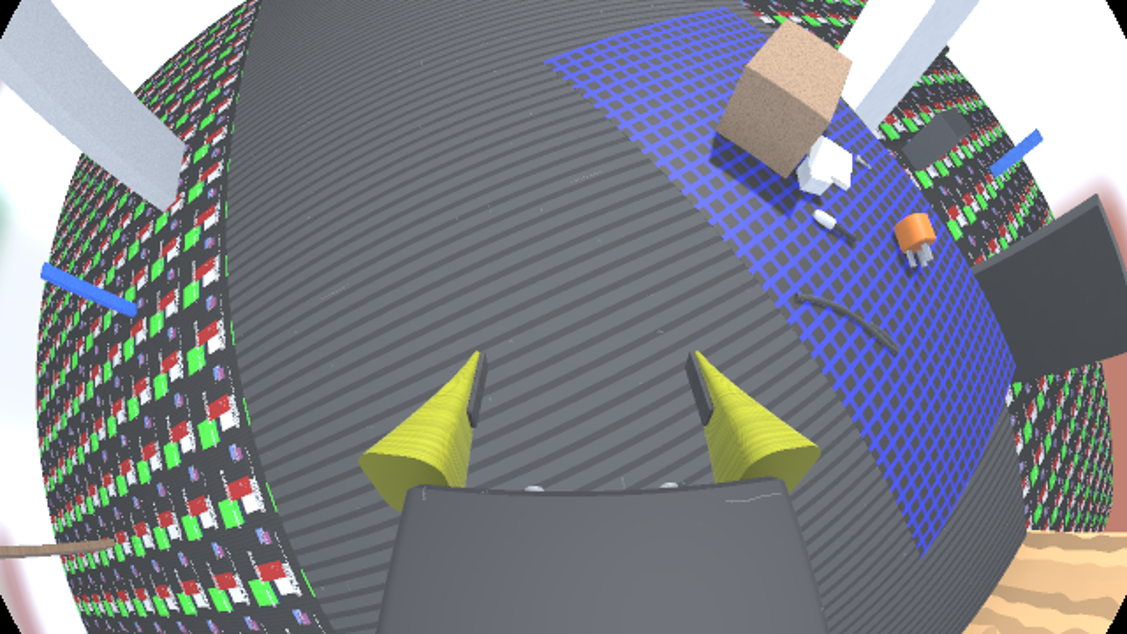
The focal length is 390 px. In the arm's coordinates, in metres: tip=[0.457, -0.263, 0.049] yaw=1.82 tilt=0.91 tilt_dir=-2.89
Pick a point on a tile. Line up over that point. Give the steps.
Tile: pixel (833, 159)
Spot straight below the gripper: (577, 387)
Offset right in the image ≈ 0.272 m
Offset up in the image ≈ 0.220 m
Image right, in the arm's axes = (cos(yaw), sin(yaw)) = (cos(1.82), sin(1.82)) = (-0.247, 0.969)
Image up, in the arm's axes = (-sin(yaw), cos(yaw)) = (-0.969, -0.247)
Move = offset right × image right + offset up × image up = 0.272 × (-0.247, 0.969) + 0.220 × (-0.969, -0.247) = (-0.280, 0.209) m
Goal = tip + move = (0.457, -0.263) + (-0.280, 0.209) = (0.177, -0.054) m
Distance to move = √((-0.280)² + 0.209²) = 0.349 m
Lined up before moving (within 0.02 m)? 0.349 ≥ 0.02, so no
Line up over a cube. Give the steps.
Cube: pixel (814, 176)
Spot straight below the gripper: (577, 387)
Offset right in the image ≈ 0.218 m
Offset up in the image ≈ 0.177 m
Image right, in the arm's axes = (cos(yaw), sin(yaw)) = (cos(1.82), sin(1.82)) = (-0.247, 0.969)
Image up, in the arm's axes = (-sin(yaw), cos(yaw)) = (-0.969, -0.247)
Move = offset right × image right + offset up × image up = 0.218 × (-0.247, 0.969) + 0.177 × (-0.969, -0.247) = (-0.225, 0.168) m
Goal = tip + move = (0.457, -0.263) + (-0.225, 0.168) = (0.232, -0.095) m
Distance to move = √((-0.225)² + 0.168²) = 0.281 m
Lined up before moving (within 0.02 m)? 0.281 ≥ 0.02, so no
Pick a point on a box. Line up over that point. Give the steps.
Box: pixel (786, 97)
Spot straight below the gripper: (577, 387)
Offset right in the image ≈ 0.168 m
Offset up in the image ≈ 0.212 m
Image right, in the arm's axes = (cos(yaw), sin(yaw)) = (cos(1.82), sin(1.82)) = (-0.247, 0.969)
Image up, in the arm's axes = (-sin(yaw), cos(yaw)) = (-0.969, -0.247)
Move = offset right × image right + offset up × image up = 0.168 × (-0.247, 0.969) + 0.212 × (-0.969, -0.247) = (-0.247, 0.110) m
Goal = tip + move = (0.457, -0.263) + (-0.247, 0.110) = (0.210, -0.153) m
Distance to move = √((-0.247)² + 0.110²) = 0.270 m
Lined up before moving (within 0.02 m)? 0.270 ≥ 0.02, so no
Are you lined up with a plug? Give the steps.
Plug: pixel (832, 224)
Spot straight below the gripper: (577, 387)
Offset right in the image ≈ 0.236 m
Offset up in the image ≈ 0.137 m
Image right, in the arm's axes = (cos(yaw), sin(yaw)) = (cos(1.82), sin(1.82)) = (-0.247, 0.969)
Image up, in the arm's axes = (-sin(yaw), cos(yaw)) = (-0.969, -0.247)
Move = offset right × image right + offset up × image up = 0.236 × (-0.247, 0.969) + 0.137 × (-0.969, -0.247) = (-0.191, 0.195) m
Goal = tip + move = (0.457, -0.263) + (-0.191, 0.195) = (0.266, -0.068) m
Distance to move = √((-0.191)² + 0.195²) = 0.273 m
Lined up (within 0.02 m)? 0.273 ≥ 0.02, so no
